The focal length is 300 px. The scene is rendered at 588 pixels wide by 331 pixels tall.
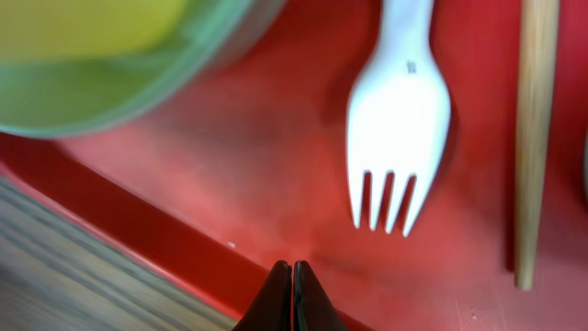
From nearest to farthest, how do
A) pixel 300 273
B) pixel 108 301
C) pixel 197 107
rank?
pixel 300 273
pixel 197 107
pixel 108 301

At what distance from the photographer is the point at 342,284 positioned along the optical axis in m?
0.108

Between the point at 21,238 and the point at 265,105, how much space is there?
0.145m

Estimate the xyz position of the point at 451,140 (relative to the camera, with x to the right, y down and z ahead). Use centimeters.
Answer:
(4.7, -0.7, 8.7)

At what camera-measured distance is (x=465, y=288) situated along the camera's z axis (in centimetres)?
9.7

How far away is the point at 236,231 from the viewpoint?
11.3 centimetres

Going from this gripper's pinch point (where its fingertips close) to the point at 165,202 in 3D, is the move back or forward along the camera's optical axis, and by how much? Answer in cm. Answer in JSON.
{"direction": "forward", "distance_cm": 2.3}

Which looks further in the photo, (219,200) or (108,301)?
(108,301)

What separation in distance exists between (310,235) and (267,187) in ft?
0.075

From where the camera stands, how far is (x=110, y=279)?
0.451 feet

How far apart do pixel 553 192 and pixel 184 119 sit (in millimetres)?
117

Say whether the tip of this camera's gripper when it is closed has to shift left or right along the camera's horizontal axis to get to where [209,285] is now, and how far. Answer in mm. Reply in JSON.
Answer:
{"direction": "left", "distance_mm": 30}

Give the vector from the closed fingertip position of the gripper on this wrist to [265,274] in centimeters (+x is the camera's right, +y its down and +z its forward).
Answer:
(-0.9, 0.7, 2.0)

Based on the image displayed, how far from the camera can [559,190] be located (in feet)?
0.273

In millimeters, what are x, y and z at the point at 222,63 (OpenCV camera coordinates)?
(-22, -33, 97)

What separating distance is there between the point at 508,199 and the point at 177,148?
109mm

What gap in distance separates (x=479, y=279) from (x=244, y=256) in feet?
0.267

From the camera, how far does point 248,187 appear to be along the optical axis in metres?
0.107

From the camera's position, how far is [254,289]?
11.2cm

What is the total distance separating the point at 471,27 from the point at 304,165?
0.198 ft

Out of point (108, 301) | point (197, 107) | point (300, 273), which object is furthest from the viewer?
point (108, 301)

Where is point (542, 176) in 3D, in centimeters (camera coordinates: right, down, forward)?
(6.9, 0.3, 8.1)

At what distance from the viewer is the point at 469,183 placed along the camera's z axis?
0.291ft

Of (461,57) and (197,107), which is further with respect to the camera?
(197,107)

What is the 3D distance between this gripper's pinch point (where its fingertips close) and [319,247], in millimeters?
16

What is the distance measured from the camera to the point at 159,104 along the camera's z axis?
4.18 inches

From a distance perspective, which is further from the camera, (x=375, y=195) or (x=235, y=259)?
(x=235, y=259)
